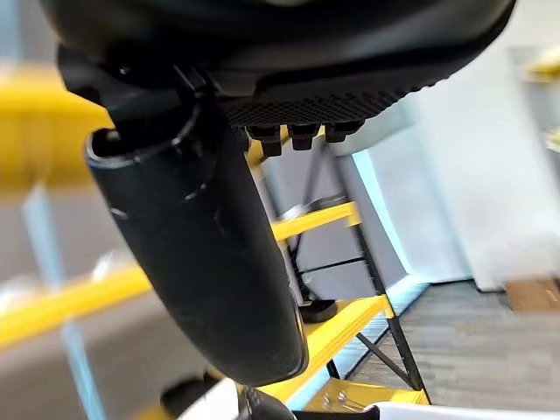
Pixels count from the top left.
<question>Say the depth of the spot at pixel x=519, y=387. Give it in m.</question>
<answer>1.063</answer>
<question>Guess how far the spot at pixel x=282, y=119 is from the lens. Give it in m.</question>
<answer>0.077</answer>
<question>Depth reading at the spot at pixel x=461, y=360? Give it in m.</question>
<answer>1.392</answer>
